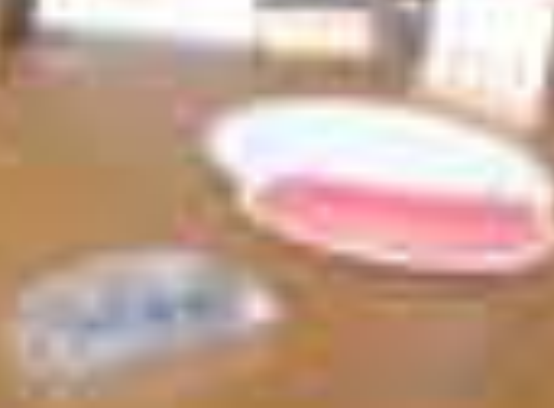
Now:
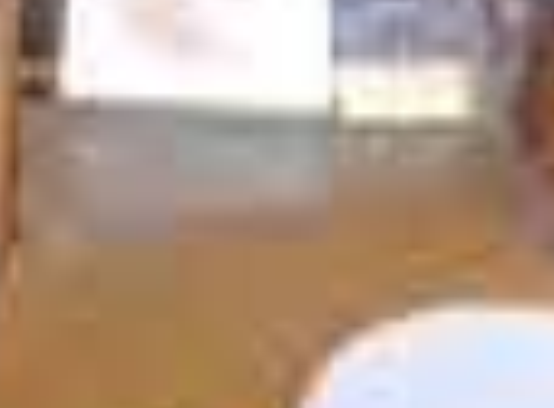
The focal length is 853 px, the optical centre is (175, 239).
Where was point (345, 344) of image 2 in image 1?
[244, 108]
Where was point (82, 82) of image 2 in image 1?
[54, 14]
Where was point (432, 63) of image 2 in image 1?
[339, 10]
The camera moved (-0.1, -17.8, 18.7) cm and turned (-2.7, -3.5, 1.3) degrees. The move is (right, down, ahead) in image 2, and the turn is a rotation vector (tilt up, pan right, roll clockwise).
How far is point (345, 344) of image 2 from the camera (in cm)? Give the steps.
In image 1: (244, 108)
Lens distortion: small
Without the rotation = (244, 108) rotated by (2.7, 3.5, -1.3) degrees = (294, 63)
Parallax in y = 63 - 344 = -281 px
Pixels from centre = 63 - 239 = -176 px
Depth = (focal length * move down - pixels from centre * move ahead) / parallax = (853 * (-17.8) - (-176) * 18.7) / (-281) = (-15183.4 - (-3291.2)) / (-281) = -11892.2 / (-281) = 42.3 cm
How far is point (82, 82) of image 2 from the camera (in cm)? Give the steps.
In image 1: (54, 14)
Lens distortion: too large to triangulate
Estimated depth ≈ 92.0 cm
